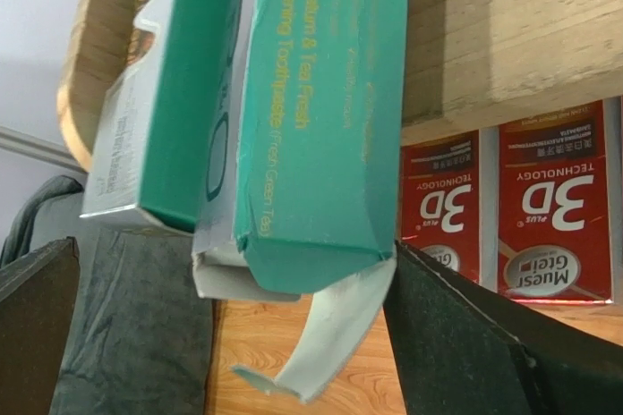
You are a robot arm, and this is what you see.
Q1. To centre the silver-white box at pixel x=167, y=46 in a zoomed-in view, which direction should the image itself be dragged, left or right?
A1. right

Q2. If you stood in front of the camera looking at it, would the silver-white box at pixel x=167, y=46 be on your right?
A2. yes

